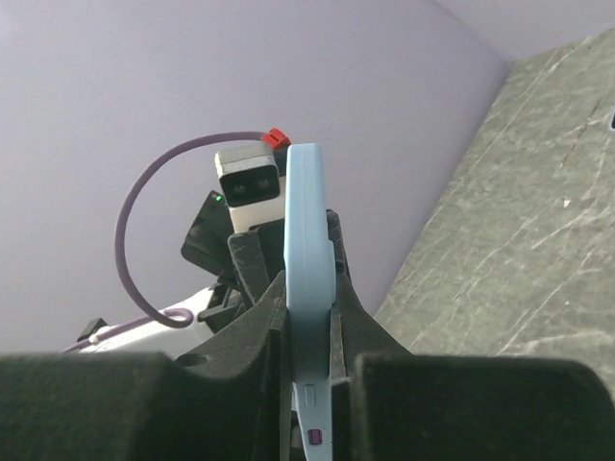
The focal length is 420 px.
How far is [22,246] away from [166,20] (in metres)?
0.48

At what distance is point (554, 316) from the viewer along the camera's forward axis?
43.3 centimetres

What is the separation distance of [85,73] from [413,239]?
2.240 feet

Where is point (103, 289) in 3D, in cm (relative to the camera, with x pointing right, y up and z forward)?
(-38.0, -11.0, 80.0)

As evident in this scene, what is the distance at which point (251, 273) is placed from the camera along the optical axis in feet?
0.97

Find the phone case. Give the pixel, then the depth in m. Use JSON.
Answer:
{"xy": [308, 240], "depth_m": 0.114}

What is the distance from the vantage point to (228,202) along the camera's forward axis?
31.0 cm

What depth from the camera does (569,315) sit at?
41.7 centimetres

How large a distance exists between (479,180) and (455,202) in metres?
0.06

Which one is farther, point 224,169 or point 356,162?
point 356,162

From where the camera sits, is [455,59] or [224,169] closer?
[224,169]

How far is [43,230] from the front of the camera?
2.538ft

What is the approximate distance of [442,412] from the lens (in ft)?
0.10

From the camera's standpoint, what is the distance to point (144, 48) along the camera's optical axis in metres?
0.75

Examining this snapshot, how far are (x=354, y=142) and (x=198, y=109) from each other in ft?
0.97

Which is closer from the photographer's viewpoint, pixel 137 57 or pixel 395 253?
pixel 137 57

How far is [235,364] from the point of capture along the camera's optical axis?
70 mm

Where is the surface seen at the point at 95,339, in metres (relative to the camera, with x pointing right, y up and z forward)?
(-0.246, -0.127, 0.499)
